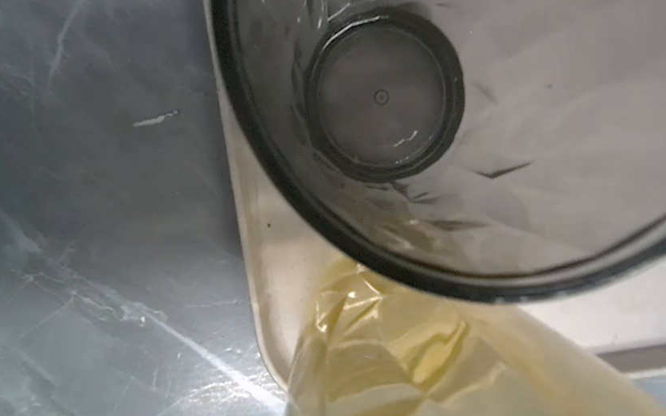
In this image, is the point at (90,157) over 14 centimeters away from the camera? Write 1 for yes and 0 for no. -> 1
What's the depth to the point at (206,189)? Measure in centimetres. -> It's 21.8 centimeters away.
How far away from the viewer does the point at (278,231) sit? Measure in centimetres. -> 21.9 centimeters from the camera.
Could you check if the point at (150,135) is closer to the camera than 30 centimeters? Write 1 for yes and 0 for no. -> 1
